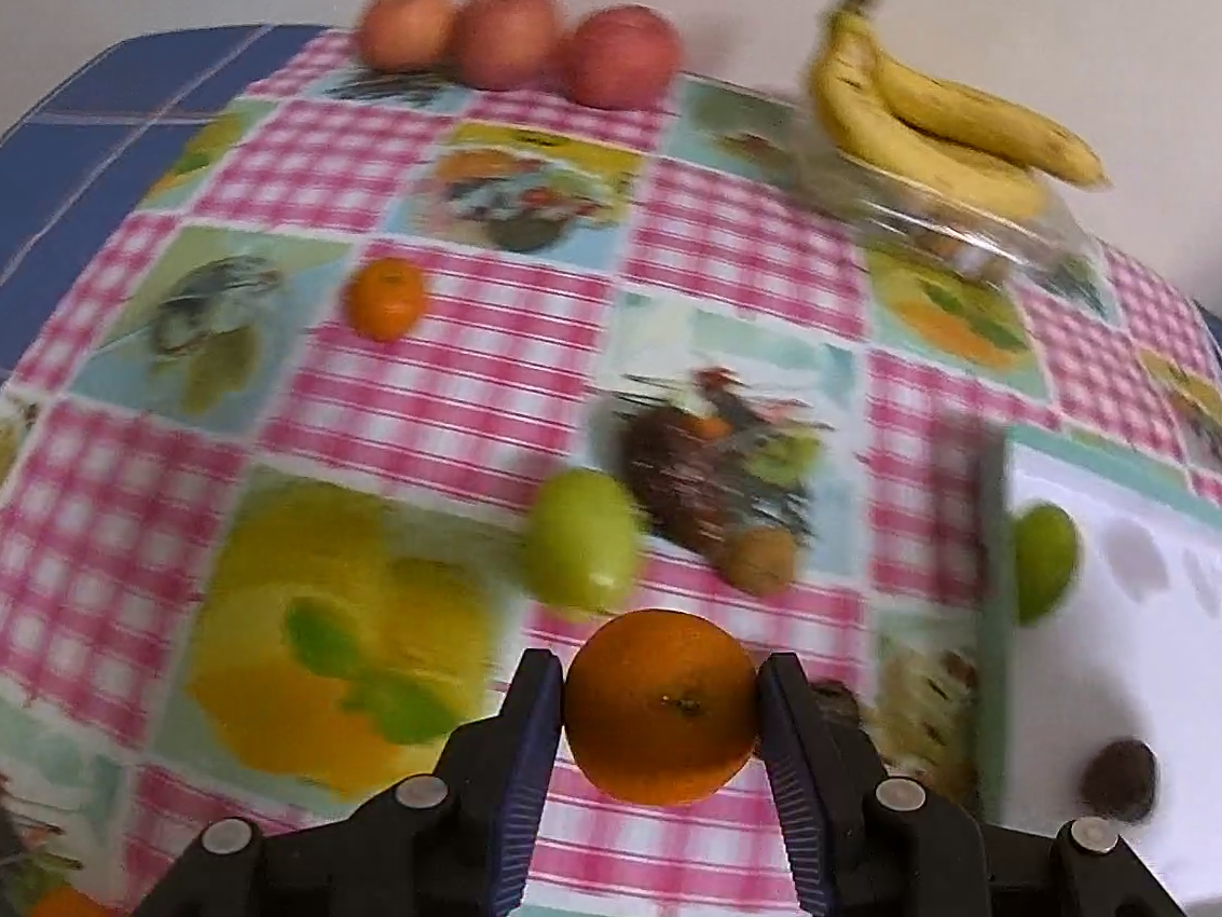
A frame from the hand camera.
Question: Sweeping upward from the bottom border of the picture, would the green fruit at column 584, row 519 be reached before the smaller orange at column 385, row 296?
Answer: yes

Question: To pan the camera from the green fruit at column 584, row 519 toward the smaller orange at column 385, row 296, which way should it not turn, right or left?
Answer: right

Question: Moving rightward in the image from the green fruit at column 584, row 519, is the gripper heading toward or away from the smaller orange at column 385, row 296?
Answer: away from

